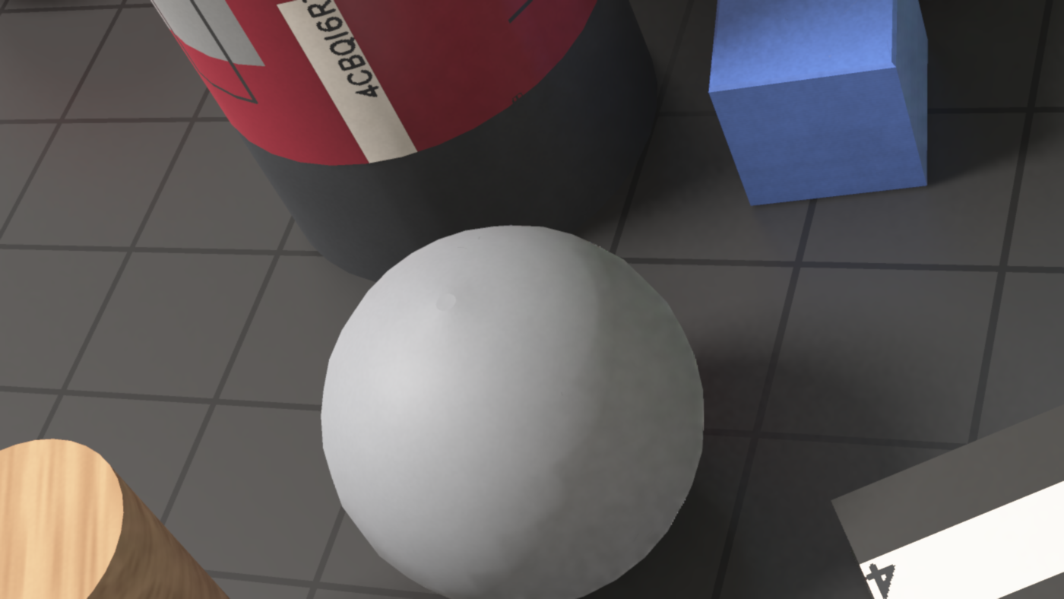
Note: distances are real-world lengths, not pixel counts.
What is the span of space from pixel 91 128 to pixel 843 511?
23.8 cm

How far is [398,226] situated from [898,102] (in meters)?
0.104

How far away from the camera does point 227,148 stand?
1.501 ft

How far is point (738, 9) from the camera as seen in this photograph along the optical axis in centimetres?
37.7

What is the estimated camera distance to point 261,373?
409 millimetres

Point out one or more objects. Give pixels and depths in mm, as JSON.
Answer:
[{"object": "block", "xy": [821, 96], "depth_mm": 364}]

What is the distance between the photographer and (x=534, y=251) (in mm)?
320

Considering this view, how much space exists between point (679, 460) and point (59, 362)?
17.2 centimetres

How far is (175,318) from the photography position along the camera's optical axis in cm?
42.8

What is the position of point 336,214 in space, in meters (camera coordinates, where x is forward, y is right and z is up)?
(0.397, -0.040, 0.017)

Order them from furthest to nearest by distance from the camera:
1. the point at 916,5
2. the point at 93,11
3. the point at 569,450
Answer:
the point at 93,11 → the point at 916,5 → the point at 569,450

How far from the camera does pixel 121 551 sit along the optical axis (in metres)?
0.300

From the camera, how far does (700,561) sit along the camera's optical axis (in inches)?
13.63

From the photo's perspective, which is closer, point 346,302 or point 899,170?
point 899,170

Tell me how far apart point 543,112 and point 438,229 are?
3.3cm

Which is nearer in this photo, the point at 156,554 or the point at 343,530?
the point at 156,554

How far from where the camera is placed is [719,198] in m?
0.397

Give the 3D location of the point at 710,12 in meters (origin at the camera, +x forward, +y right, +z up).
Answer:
(0.432, 0.040, 0.064)
